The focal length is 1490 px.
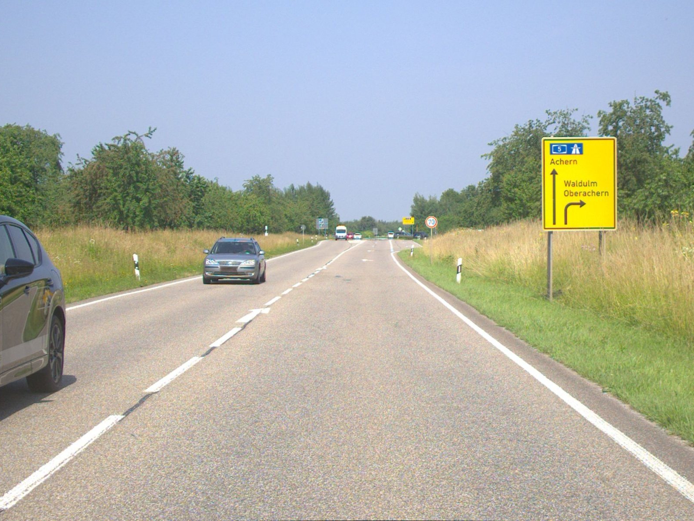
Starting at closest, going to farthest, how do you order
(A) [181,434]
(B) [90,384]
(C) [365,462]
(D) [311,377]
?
(C) [365,462] < (A) [181,434] < (B) [90,384] < (D) [311,377]

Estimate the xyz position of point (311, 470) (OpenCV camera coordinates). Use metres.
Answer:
(-0.23, 1.36, 9.70)

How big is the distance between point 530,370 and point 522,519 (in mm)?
8912

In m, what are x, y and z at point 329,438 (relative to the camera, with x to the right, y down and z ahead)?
(-0.13, 1.33, 11.24)

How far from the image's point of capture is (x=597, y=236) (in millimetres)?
37155

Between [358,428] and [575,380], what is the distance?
476 centimetres

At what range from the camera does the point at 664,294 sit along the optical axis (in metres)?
23.4

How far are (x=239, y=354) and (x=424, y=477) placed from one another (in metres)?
9.30

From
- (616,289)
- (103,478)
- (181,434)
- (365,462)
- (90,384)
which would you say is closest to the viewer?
(103,478)

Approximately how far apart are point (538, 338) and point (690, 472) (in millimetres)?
11998

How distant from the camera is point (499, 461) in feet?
33.4

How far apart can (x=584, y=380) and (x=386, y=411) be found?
12.1 feet

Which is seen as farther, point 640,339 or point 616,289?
point 616,289

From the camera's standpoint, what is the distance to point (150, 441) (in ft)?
35.8

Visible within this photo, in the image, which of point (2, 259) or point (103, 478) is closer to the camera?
point (103, 478)

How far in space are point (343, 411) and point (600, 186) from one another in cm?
2184

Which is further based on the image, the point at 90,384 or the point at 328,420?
the point at 90,384

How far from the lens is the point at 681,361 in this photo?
17040 mm

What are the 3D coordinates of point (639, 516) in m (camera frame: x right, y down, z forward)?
(1.63, 1.41, 8.24)

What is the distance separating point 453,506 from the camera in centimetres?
854

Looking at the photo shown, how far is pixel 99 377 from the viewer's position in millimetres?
15725

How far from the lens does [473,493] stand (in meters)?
8.94

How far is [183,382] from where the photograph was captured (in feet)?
50.3
